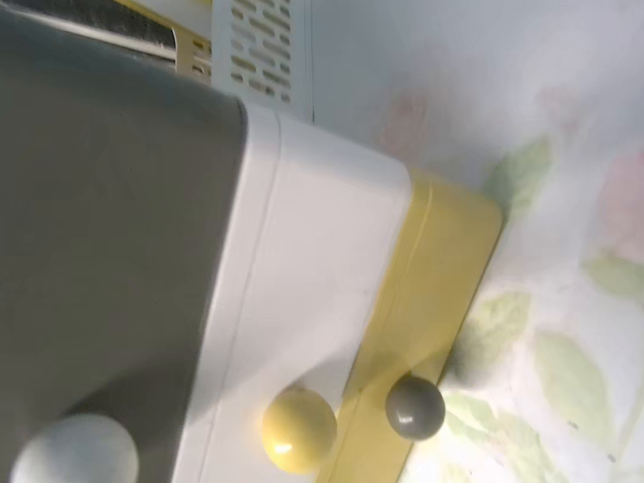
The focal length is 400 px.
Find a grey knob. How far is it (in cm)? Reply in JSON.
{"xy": [416, 409], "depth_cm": 18.8}
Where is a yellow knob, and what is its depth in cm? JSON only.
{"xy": [298, 430], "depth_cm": 14.5}
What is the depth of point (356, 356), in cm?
17.4
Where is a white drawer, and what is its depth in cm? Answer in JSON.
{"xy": [301, 222], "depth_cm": 13.1}
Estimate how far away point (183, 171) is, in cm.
10.6
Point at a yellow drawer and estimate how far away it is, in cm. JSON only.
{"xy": [435, 284], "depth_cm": 18.6}
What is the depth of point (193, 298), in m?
0.121
